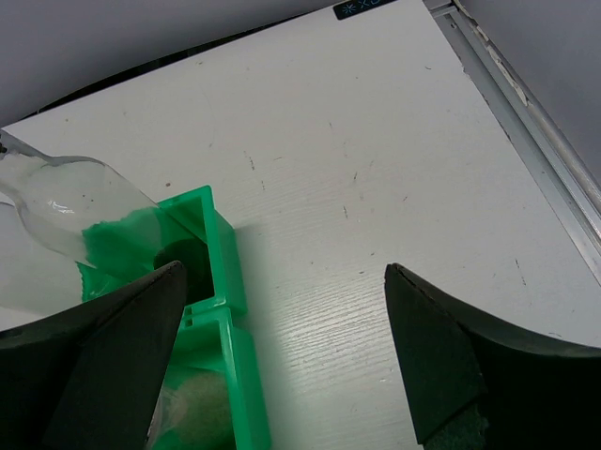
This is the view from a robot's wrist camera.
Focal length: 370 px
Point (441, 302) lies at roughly 10.0 centimetres from the camera.
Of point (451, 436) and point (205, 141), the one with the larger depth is point (205, 141).
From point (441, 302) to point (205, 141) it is 43.5 centimetres.
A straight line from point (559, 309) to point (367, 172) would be 22.0 centimetres long.
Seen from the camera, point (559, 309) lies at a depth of 31.3 centimetres.
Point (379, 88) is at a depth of 45.2 centimetres.
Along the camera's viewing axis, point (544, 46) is 39.6 centimetres out.
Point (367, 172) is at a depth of 40.8 centimetres.
